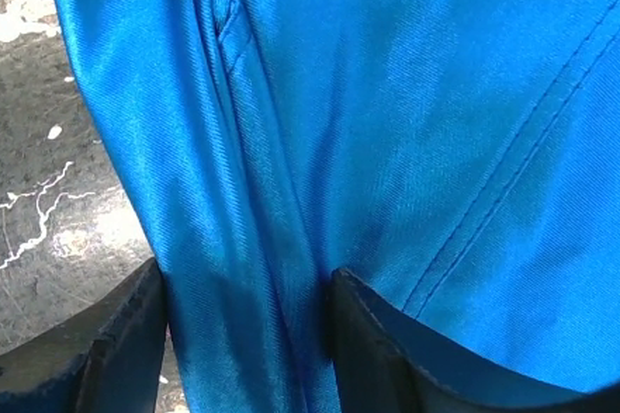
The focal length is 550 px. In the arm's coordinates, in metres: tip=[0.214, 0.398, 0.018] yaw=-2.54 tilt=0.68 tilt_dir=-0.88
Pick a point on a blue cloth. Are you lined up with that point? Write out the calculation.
Blue cloth: at (409, 75)
Where the gripper would land if it went straight down: (245, 278)
Error right in the image ≈ 0.042 m
Error up in the image ≈ 0.054 m
Image right, in the arm's axes = (cos(yaw), sin(yaw)) = (cos(-2.54), sin(-2.54)) = (-0.824, -0.566)
Image up, in the arm's axes = (-sin(yaw), cos(yaw)) = (0.566, -0.824)
Move = error right × image right + error up × image up = 0.042 × (-0.824, -0.566) + 0.054 × (0.566, -0.824) = (-0.004, -0.068) m
New position = tip + move = (0.214, 0.398) + (-0.004, -0.068) = (0.210, 0.330) m
Length of the move = √((-0.004)² + (-0.068)²) = 0.068 m
Lined up (within 0.02 m)? 0.068 ≥ 0.02, so no
